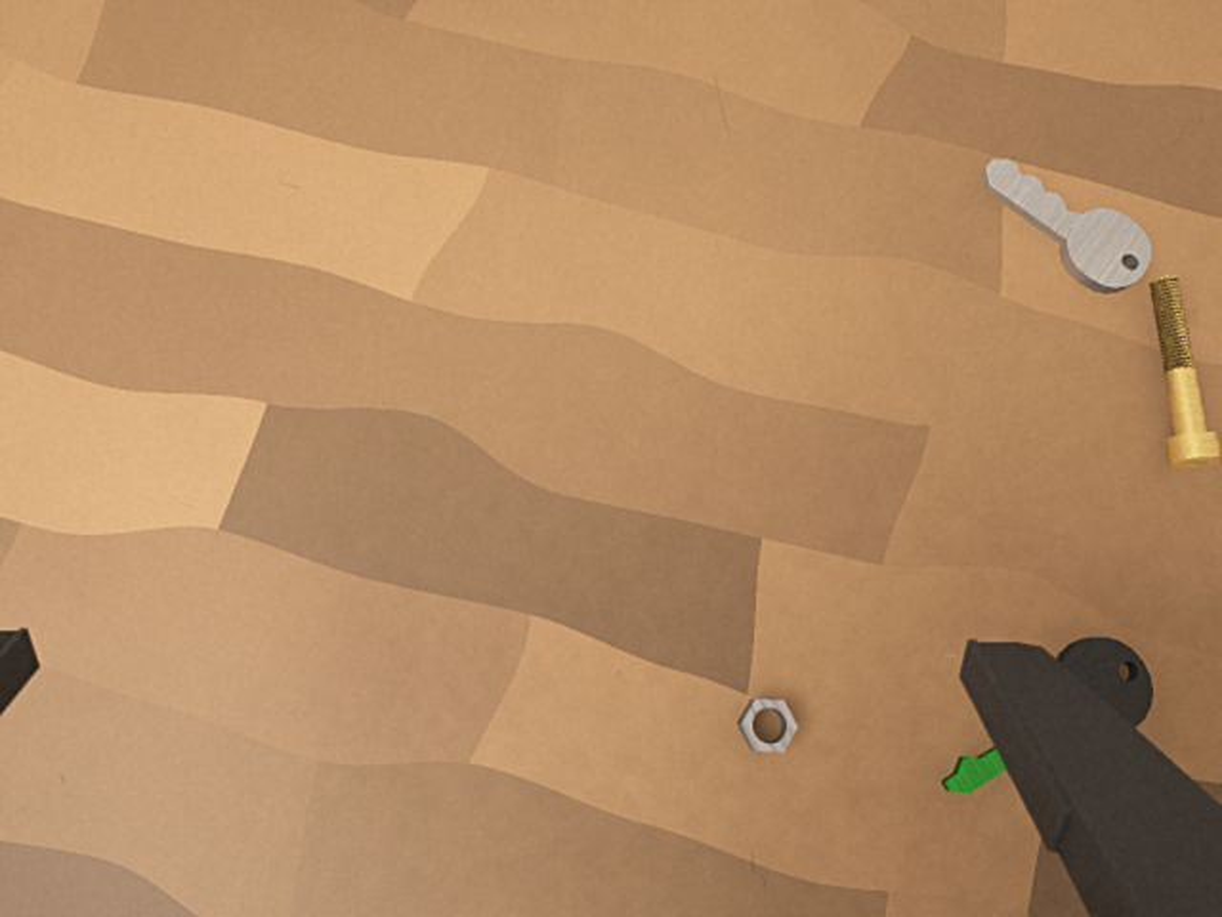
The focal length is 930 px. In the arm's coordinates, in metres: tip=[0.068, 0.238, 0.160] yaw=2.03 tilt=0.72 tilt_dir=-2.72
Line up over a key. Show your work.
Key: at (1100, 675)
Spot straight below the gripper: (526, 667)
Error right in the image ~ 0.115 m
Error up in the image ~ 0.000 m
Image right, in the arm's axes = (cos(yaw), sin(yaw)) = (cos(2.03), sin(2.03)) = (-0.443, 0.896)
Image up, in the arm's axes = (-sin(yaw), cos(yaw)) = (-0.896, -0.443)
Move = error right * image right + error up * image up = 0.115 * (-0.443, 0.896) + 0.000 * (-0.896, -0.443) = (-0.051, 0.103) m
Goal = tip + move = (0.068, 0.238) + (-0.051, 0.103) = (0.017, 0.341) m
Distance to move = sqrt((-0.051)**2 + 0.103**2) = 0.115 m
Lined up before moving (within 0.02 m)? 0.115 >= 0.02, so no
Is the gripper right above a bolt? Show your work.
Bolt: at (1180, 381)
Spot straight below the gripper: (526, 667)
Error right in the image ~ 0.137 m
Error up in the image ~ 0.061 m
Image right, in the arm's axes = (cos(yaw), sin(yaw)) = (cos(2.03), sin(2.03)) = (-0.443, 0.896)
Image up, in the arm's axes = (-sin(yaw), cos(yaw)) = (-0.896, -0.443)
Move = error right * image right + error up * image up = 0.137 * (-0.443, 0.896) + 0.061 * (-0.896, -0.443) = (-0.115, 0.096) m
Goal = tip + move = (0.068, 0.238) + (-0.115, 0.096) = (-0.047, 0.334) m
Distance to move = sqrt((-0.115)**2 + 0.096**2) = 0.150 m
Lined up (within 0.02 m)? 0.150 >= 0.02, so no
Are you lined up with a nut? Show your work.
Nut: at (785, 725)
Spot straight below the gripper: (526, 667)
Error right in the image ~ 0.051 m
Error up in the image ~ -0.011 m
Image right, in the arm's axes = (cos(yaw), sin(yaw)) = (cos(2.03), sin(2.03)) = (-0.443, 0.896)
Image up, in the arm's axes = (-sin(yaw), cos(yaw)) = (-0.896, -0.443)
Move = error right * image right + error up * image up = 0.051 * (-0.443, 0.896) + (-0.011) * (-0.896, -0.443) = (-0.013, 0.051) m
Goal = tip + move = (0.068, 0.238) + (-0.013, 0.051) = (0.055, 0.289) m
Distance to move = sqrt((-0.013)**2 + 0.051**2) = 0.053 m
Lined up (within 0.02 m)? 0.053 >= 0.02, so no
